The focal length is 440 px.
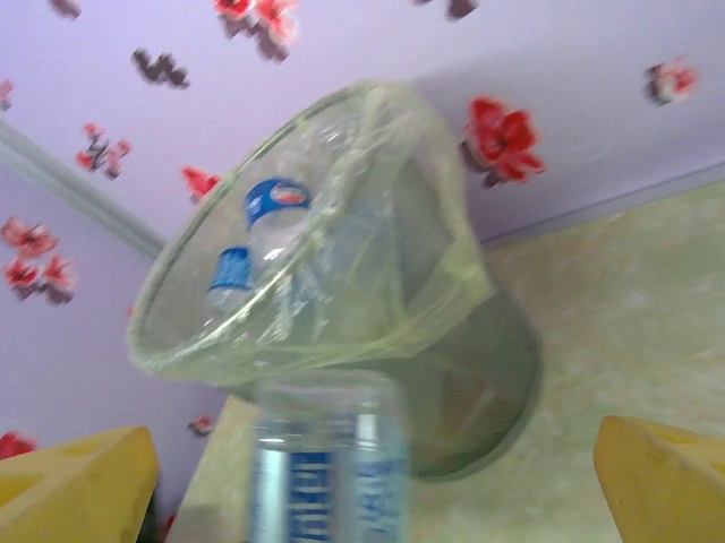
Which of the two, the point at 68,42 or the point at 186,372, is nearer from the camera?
the point at 186,372

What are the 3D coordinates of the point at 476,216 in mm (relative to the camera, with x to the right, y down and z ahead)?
(143, -72, 571)

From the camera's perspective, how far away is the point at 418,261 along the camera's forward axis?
0.854 ft

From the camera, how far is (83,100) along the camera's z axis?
0.58 meters

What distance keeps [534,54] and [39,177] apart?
722 millimetres

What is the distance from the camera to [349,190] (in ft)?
0.72

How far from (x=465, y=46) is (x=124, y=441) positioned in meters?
0.43

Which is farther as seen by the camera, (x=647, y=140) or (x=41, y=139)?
(x=41, y=139)

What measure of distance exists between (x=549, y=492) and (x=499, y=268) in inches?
10.05

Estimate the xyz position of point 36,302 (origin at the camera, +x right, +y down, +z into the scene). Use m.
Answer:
(-0.491, 0.045, 0.651)

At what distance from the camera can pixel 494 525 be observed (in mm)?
357

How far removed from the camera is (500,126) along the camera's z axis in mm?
468

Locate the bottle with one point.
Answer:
(330, 464)

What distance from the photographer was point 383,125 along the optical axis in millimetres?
235

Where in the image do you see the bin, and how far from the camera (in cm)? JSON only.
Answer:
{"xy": [453, 341], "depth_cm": 30.3}

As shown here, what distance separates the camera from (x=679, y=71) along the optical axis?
1.261ft

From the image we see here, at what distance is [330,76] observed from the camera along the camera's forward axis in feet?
1.55

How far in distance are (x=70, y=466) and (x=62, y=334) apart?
72.6cm

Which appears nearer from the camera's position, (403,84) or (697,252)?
(697,252)
